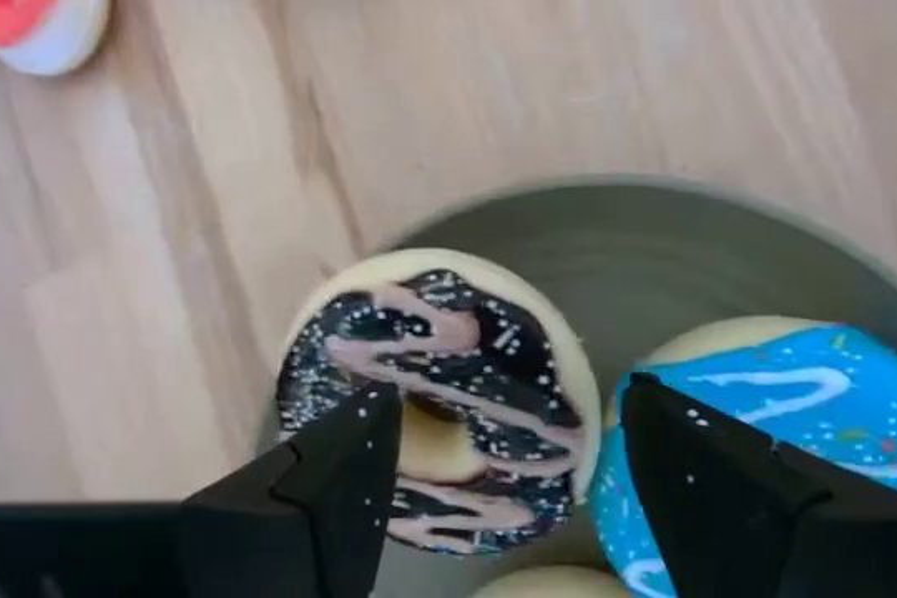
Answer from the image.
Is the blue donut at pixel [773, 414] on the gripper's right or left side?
right

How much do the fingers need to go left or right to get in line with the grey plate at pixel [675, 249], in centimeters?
4.8 cm right

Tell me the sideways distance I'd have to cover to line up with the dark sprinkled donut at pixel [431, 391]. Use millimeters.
17 mm left

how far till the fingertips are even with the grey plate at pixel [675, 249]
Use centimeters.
4.5 cm

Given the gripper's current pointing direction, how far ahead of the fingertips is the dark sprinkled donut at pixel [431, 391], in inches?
0.3 in

